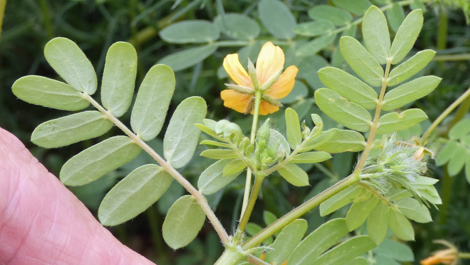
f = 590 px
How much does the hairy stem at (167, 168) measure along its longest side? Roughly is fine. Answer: Approximately 3 centimetres
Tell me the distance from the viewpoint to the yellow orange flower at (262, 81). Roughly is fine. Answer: Approximately 10 centimetres
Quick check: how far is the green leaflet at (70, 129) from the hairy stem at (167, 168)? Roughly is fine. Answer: Approximately 2 centimetres
